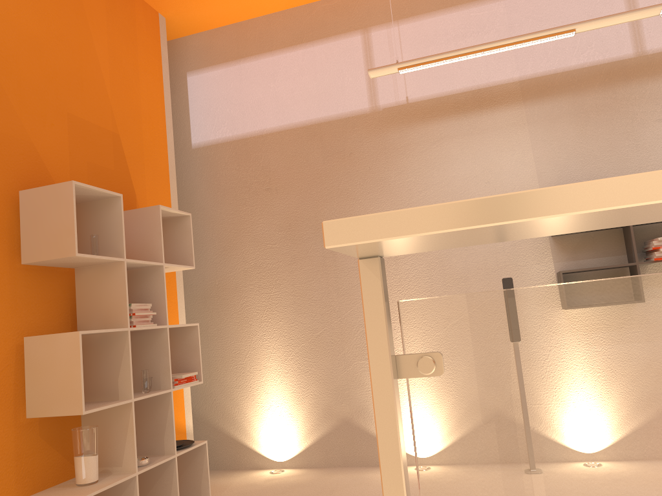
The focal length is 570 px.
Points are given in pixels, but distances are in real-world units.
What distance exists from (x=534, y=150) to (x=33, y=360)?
140 inches

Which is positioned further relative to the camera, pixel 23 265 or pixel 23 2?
pixel 23 2

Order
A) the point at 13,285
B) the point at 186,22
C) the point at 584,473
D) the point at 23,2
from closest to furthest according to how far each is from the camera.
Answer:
the point at 584,473
the point at 13,285
the point at 23,2
the point at 186,22

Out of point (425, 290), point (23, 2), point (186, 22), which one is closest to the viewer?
point (23, 2)

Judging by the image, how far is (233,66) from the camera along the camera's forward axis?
508 centimetres

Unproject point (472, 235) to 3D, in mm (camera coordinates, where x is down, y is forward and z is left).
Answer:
(-14, 624, -154)

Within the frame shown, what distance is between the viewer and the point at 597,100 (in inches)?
164

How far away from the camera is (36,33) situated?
3.44m

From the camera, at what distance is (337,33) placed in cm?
482

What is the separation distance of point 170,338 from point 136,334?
0.38m

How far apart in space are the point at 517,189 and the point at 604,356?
379 centimetres

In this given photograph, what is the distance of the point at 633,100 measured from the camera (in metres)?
4.09

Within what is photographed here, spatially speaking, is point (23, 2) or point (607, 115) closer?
point (23, 2)

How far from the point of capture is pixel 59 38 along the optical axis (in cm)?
363

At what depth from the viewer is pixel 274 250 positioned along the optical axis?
481cm

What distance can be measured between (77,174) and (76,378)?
139cm

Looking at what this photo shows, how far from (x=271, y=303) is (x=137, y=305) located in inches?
58.8

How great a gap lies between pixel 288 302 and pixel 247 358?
59 centimetres

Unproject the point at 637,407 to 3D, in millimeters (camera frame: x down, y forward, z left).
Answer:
(187, 670, -358)

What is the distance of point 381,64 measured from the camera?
15.3 feet

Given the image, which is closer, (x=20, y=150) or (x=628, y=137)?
(x=20, y=150)

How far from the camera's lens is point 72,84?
368cm

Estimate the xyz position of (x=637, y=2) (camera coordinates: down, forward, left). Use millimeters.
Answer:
(-1780, 4149, -2220)
